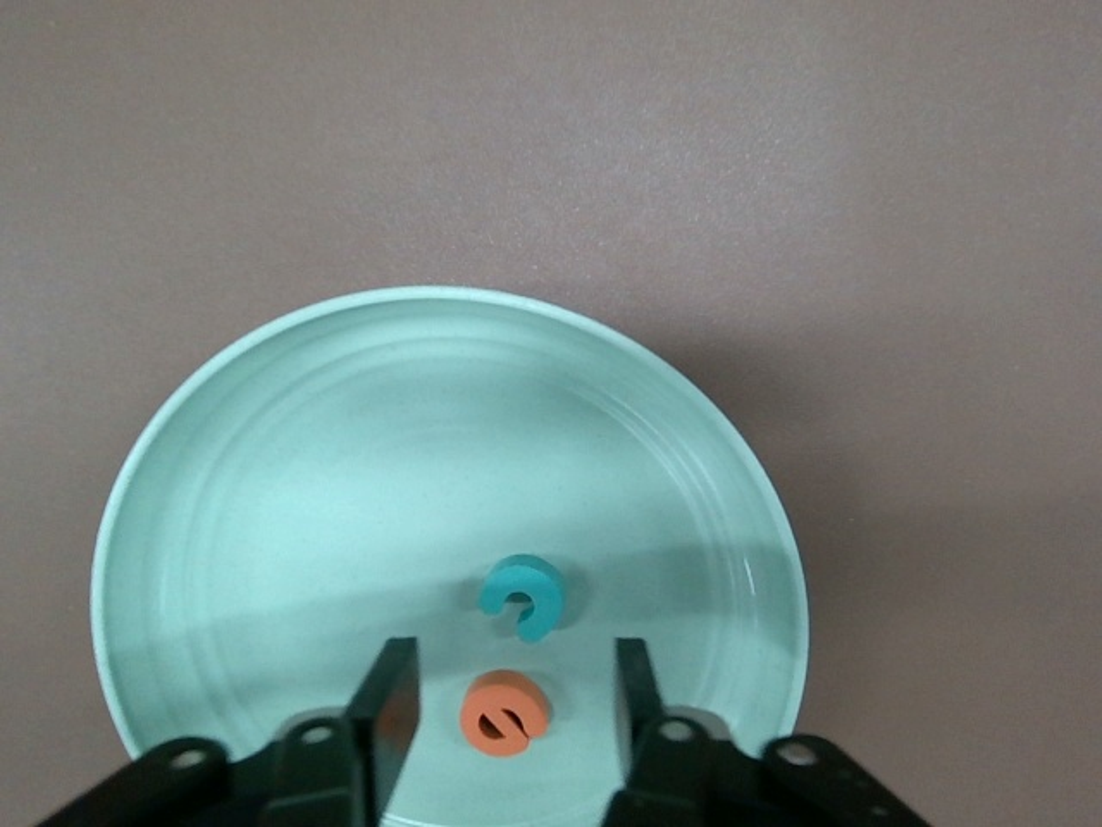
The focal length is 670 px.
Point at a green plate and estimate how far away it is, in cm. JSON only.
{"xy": [319, 500], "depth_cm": 19.7}
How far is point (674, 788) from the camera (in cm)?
9.6
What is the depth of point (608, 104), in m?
0.180
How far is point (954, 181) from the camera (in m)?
0.181
